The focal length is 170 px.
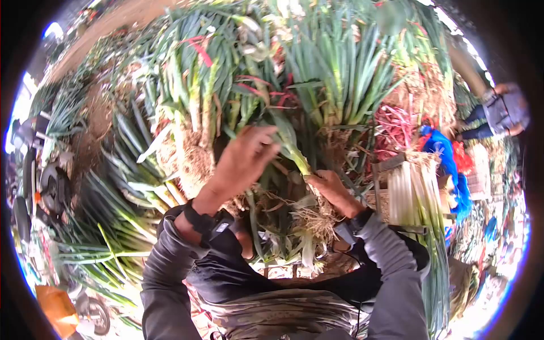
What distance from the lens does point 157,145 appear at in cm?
63.2

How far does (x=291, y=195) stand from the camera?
0.741m

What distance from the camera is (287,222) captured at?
27.49 inches

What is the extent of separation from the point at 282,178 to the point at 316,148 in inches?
8.02

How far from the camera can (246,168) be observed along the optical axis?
27.5 cm

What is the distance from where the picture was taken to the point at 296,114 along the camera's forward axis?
0.792 metres

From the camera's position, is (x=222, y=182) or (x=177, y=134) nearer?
(x=222, y=182)

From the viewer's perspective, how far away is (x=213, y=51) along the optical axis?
0.552 metres

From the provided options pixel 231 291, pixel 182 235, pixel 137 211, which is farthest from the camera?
pixel 137 211

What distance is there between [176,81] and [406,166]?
91.5 cm

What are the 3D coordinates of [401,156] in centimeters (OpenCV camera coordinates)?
(46.6, -6.8, 49.4)

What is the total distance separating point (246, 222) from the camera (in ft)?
2.382

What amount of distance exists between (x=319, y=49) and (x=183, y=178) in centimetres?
82.6

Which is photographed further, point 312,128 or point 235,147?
point 312,128

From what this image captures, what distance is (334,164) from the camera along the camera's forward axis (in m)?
0.727

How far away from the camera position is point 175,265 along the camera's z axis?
24.2cm

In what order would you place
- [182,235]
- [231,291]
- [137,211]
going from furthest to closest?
[137,211] → [231,291] → [182,235]

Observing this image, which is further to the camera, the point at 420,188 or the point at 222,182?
the point at 420,188

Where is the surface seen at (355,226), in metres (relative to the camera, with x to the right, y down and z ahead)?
(0.206, 0.125, 0.377)

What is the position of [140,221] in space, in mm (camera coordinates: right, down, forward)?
(-622, 223, 642)

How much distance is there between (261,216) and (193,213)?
0.472 metres

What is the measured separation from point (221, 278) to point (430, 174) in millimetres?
856

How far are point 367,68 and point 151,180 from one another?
3.816 feet
